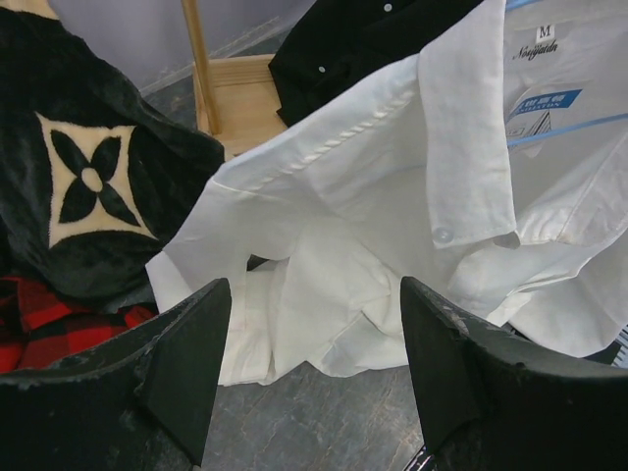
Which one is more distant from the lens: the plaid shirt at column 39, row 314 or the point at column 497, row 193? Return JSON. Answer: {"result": "plaid shirt at column 39, row 314"}
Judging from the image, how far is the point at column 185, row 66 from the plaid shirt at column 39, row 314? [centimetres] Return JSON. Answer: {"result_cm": 52.6}
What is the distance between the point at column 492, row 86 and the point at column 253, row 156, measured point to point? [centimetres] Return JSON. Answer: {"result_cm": 12.5}
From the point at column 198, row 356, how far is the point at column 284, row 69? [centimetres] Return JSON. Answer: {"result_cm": 64.9}
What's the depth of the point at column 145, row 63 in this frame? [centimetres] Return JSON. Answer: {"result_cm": 65.9}
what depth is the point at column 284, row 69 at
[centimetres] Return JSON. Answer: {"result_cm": 66.9}
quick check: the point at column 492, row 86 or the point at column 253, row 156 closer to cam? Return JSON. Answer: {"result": "point at column 492, row 86"}
